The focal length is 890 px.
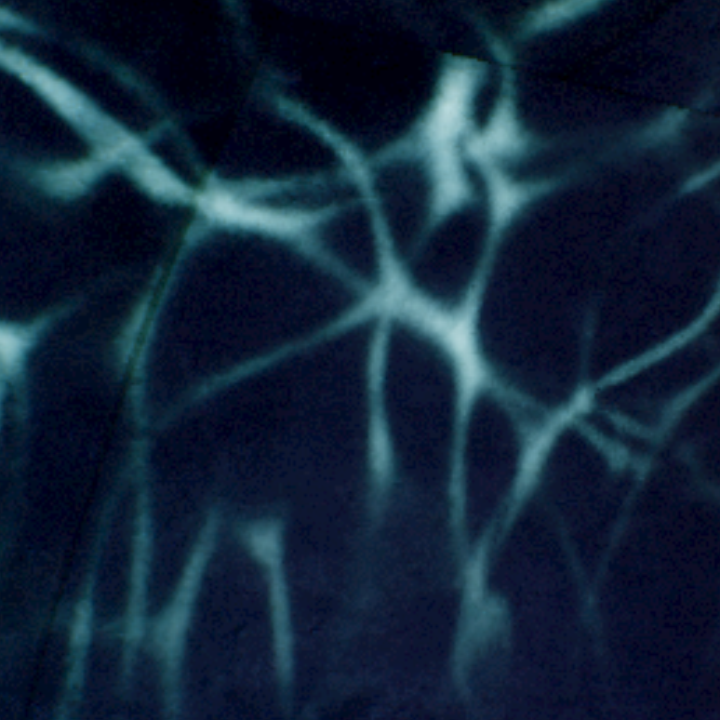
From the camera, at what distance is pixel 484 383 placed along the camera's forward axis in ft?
9.83

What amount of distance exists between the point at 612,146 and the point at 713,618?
184 centimetres

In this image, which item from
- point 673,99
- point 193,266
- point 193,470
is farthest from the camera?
point 193,470

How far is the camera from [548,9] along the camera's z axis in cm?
209

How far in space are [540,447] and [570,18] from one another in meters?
1.50

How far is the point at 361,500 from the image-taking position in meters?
3.08

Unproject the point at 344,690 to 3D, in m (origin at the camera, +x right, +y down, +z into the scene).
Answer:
(-0.04, 1.15, 3.09)

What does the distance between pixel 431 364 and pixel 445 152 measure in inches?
28.2

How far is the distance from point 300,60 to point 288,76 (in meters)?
0.06

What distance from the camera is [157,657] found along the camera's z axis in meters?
3.03

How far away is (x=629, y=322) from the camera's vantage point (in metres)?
2.91

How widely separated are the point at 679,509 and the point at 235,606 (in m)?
1.61

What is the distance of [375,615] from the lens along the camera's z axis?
3119mm

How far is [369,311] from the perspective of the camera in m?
2.87

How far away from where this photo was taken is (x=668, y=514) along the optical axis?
3150 mm

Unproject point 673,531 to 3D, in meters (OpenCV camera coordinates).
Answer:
(1.18, 0.64, 3.16)

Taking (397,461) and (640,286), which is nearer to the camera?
(640,286)

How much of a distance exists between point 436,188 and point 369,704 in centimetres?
177

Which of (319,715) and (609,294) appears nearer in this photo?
(609,294)

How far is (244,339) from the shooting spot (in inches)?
114

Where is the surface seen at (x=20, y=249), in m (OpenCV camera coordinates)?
(-0.90, -0.29, 2.70)

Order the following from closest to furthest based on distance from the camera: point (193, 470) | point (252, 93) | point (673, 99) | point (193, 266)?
point (673, 99)
point (252, 93)
point (193, 266)
point (193, 470)

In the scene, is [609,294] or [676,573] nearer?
[609,294]
